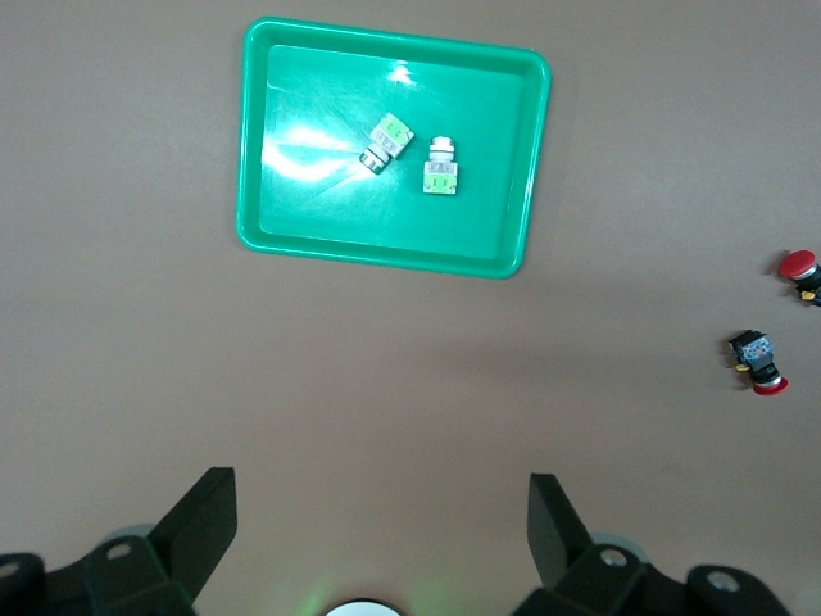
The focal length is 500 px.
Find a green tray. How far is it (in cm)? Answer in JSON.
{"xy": [321, 84], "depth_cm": 56.6}
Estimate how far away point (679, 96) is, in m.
0.574
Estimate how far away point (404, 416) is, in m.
0.652
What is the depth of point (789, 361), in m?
0.645
